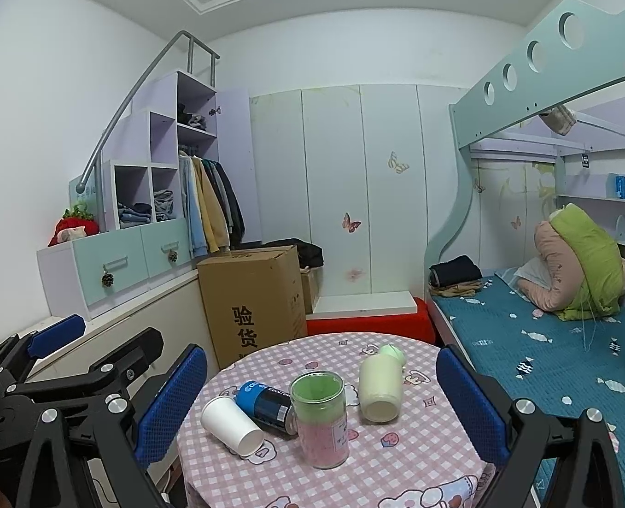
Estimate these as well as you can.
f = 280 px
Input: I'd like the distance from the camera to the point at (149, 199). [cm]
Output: 117.4
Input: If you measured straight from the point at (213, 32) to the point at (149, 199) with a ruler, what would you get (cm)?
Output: 171.9
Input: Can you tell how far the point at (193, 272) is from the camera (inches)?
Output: 55.8
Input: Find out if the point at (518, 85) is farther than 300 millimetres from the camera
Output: Yes.
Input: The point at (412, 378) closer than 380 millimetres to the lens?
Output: No.
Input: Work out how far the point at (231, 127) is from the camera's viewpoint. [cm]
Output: 179.7
